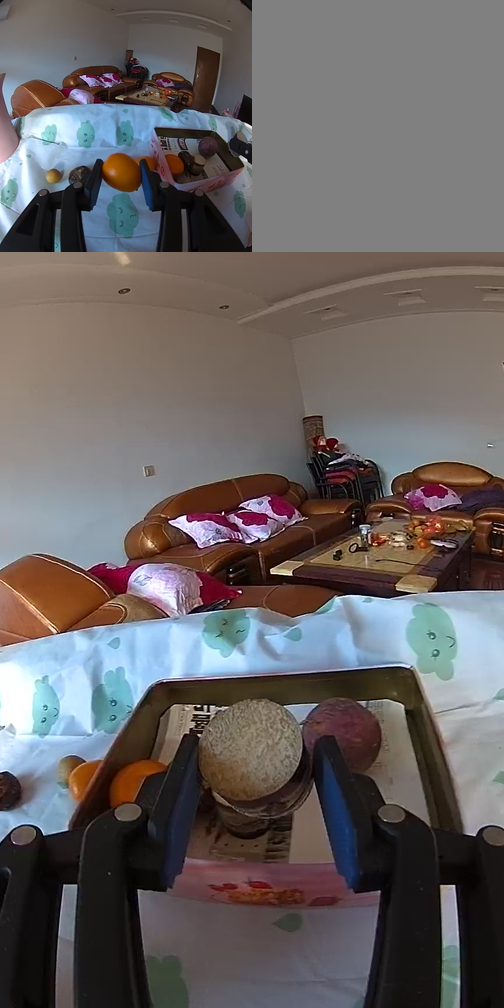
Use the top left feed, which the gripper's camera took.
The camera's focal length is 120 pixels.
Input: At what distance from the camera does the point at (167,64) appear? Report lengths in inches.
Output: 145.3 inches
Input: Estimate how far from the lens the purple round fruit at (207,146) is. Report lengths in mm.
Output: 219 millimeters
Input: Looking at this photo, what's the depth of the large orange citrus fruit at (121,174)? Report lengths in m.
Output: 0.092 meters
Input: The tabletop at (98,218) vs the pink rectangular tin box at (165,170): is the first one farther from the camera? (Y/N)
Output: N
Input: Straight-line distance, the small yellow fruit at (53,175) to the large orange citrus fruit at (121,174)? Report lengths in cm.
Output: 13.4 centimeters
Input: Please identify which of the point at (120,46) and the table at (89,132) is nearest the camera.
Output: the table at (89,132)
